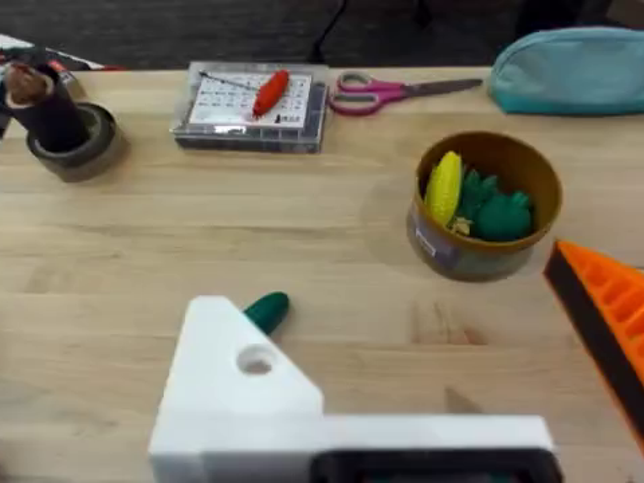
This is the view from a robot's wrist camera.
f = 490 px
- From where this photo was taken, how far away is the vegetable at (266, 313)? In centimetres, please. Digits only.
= 49.9
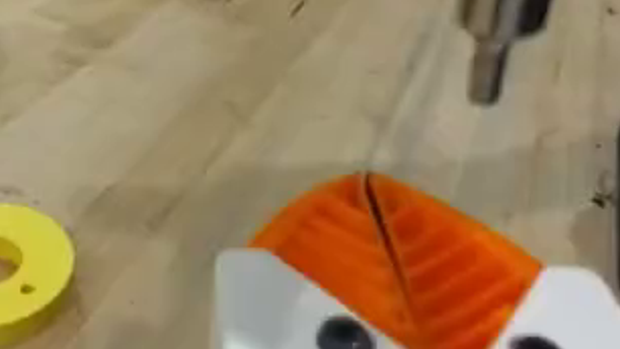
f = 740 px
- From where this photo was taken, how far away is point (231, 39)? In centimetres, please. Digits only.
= 61.5
